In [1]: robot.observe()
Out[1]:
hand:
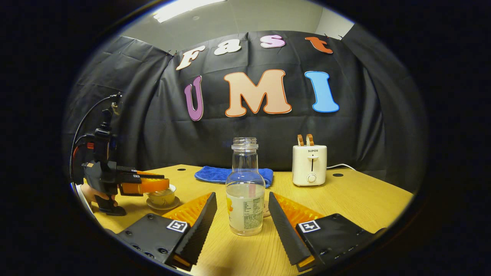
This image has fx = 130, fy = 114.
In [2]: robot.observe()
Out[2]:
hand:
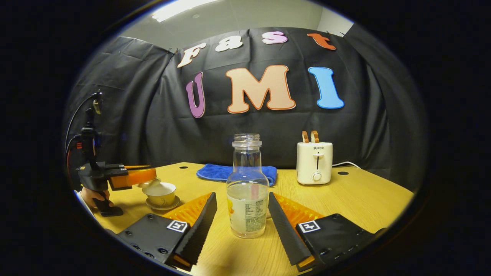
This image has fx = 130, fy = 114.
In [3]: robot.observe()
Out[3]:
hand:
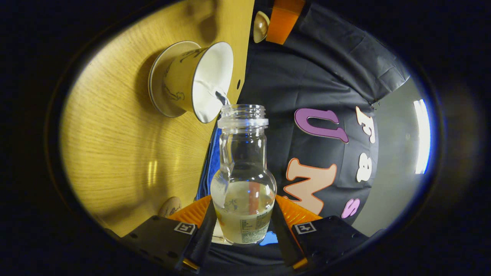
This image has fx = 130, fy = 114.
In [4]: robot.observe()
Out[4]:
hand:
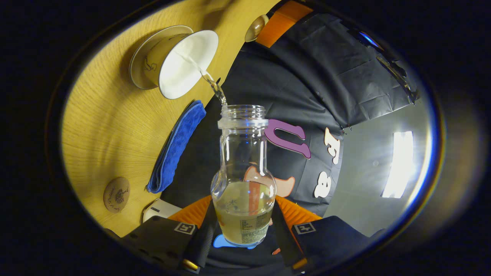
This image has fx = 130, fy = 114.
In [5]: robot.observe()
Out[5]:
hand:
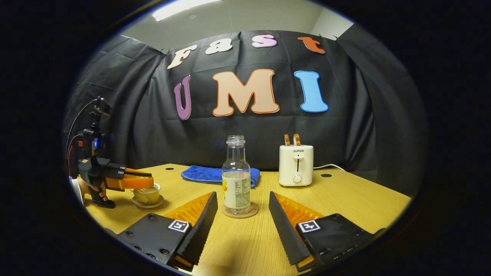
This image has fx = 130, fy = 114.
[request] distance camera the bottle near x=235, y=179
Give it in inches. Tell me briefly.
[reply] It's 8.8 inches away.
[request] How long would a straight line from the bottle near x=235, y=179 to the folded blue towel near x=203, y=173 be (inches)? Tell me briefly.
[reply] Looks like 12.6 inches.
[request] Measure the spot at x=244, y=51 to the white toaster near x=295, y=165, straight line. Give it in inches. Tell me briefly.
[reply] Close to 33.3 inches.
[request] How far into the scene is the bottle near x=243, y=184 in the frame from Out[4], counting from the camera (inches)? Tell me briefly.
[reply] Its depth is about 3.7 inches.
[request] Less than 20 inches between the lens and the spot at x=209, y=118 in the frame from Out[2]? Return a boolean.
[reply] false
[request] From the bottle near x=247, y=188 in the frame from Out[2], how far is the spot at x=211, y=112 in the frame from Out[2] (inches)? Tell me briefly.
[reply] It comes to 26.4 inches.
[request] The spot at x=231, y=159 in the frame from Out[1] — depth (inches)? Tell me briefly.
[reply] Roughly 27.8 inches from the viewpoint.
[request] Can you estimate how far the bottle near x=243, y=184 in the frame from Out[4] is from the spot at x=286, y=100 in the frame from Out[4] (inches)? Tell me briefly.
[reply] ~35.5 inches
